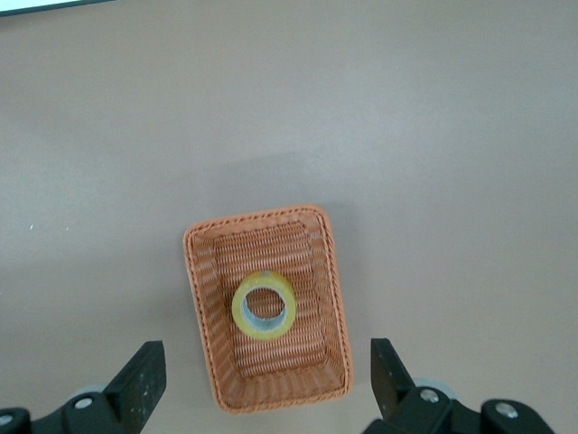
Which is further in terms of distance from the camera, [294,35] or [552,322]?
[552,322]

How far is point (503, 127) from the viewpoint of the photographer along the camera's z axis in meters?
0.605

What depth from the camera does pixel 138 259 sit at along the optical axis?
0.635m

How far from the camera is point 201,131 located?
612 millimetres

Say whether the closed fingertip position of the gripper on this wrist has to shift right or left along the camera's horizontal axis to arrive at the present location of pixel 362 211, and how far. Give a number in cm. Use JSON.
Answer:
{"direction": "right", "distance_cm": 13.8}

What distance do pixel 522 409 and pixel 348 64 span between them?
0.596m

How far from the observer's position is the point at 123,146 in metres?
0.616

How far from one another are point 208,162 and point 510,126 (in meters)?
0.534

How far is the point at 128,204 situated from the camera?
625 mm

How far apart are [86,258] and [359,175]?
1.701ft

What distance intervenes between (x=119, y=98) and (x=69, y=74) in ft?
0.312

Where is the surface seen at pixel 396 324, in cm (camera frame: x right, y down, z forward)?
(19.3, 19.5, 64.3)

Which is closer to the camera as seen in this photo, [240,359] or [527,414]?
[527,414]

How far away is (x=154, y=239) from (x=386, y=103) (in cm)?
47.6

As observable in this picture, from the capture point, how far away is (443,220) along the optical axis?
62.3cm

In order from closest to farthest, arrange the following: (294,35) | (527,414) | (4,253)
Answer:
(527,414) < (294,35) < (4,253)

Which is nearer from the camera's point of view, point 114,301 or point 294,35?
point 294,35

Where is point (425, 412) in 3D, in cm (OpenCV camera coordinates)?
(3.7, 5.4, 9.6)

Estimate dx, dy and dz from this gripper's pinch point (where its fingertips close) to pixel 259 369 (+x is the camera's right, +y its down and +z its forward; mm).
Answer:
(-48, 223, 489)

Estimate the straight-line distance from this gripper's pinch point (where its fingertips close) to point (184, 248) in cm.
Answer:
44.8

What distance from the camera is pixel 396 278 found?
2.083ft

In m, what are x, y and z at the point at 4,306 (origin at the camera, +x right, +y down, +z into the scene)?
(-0.533, 0.164, 0.643)

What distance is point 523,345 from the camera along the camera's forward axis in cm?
64.4

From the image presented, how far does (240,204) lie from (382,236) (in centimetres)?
26.0

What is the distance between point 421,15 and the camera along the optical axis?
58.8 centimetres

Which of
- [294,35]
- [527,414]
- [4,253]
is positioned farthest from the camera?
[4,253]

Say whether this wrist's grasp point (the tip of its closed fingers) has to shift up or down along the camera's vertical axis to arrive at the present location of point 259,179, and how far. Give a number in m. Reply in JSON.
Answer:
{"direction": "up", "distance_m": 0.129}
